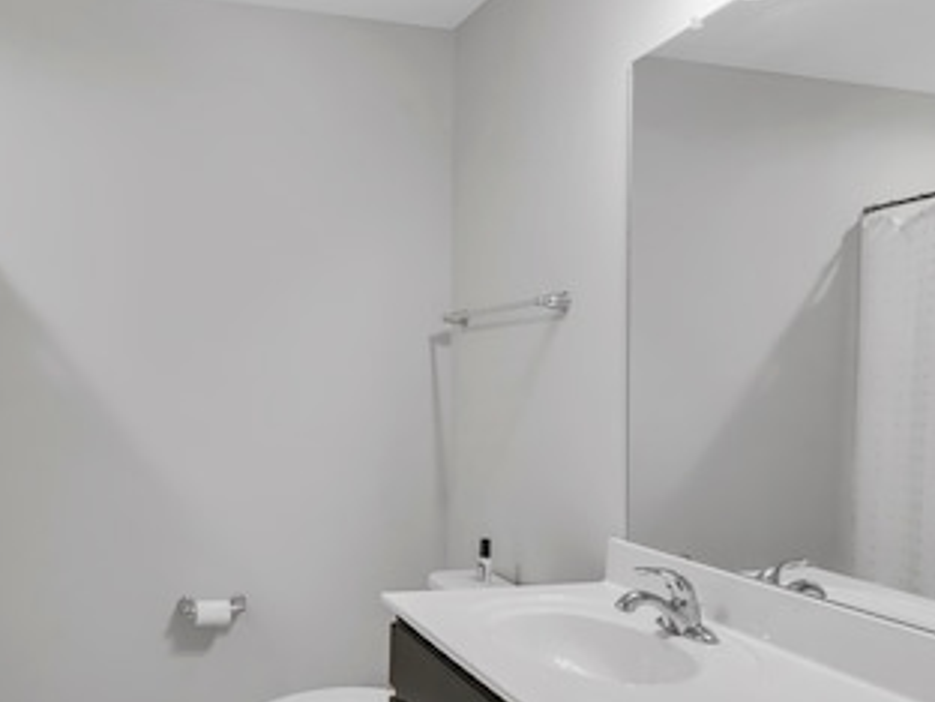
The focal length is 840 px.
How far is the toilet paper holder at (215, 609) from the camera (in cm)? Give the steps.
Edge pixels: (174, 610), (246, 609)
Physical size ~ 22.1 cm
Apparent size = sqrt((246 - 174)**2 + (610 - 609)**2) = 72 px
Depth = focal length * physical size / apparent size = 840 * 22.1 / 72 = 257.8 cm
